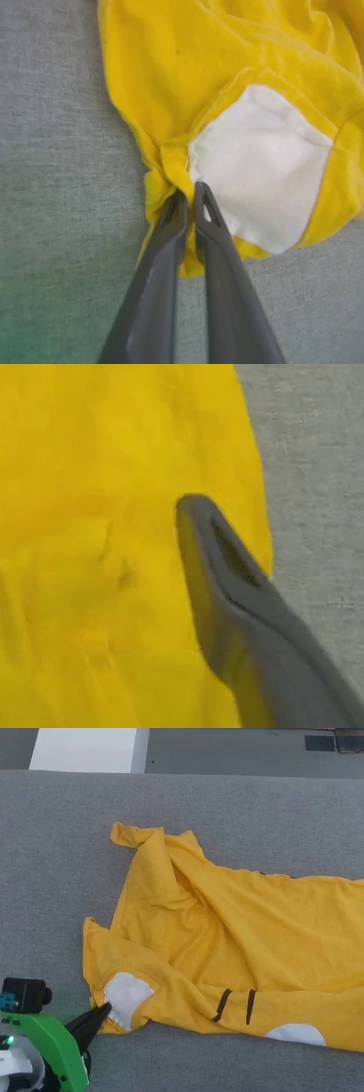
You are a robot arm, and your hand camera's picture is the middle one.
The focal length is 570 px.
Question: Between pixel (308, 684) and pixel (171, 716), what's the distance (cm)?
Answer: 7.8 centimetres

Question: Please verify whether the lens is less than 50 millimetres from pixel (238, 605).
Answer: no

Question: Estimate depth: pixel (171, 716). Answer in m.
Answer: 0.147 metres

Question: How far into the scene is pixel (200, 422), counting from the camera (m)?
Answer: 0.182 metres

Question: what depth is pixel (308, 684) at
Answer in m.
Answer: 0.075 metres

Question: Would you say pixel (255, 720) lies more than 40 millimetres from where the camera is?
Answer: yes

